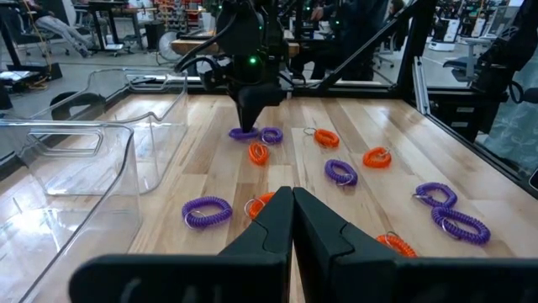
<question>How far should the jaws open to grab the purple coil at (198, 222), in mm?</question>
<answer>52 millimetres</answer>
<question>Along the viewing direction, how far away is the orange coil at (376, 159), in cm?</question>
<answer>42.5 centimetres</answer>
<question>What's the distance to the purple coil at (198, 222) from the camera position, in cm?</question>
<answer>29.3 centimetres</answer>
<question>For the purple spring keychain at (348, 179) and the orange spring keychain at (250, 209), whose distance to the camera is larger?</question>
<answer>The purple spring keychain</answer>
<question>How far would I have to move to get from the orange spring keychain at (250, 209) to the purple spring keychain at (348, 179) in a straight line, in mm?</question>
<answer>144 millimetres</answer>
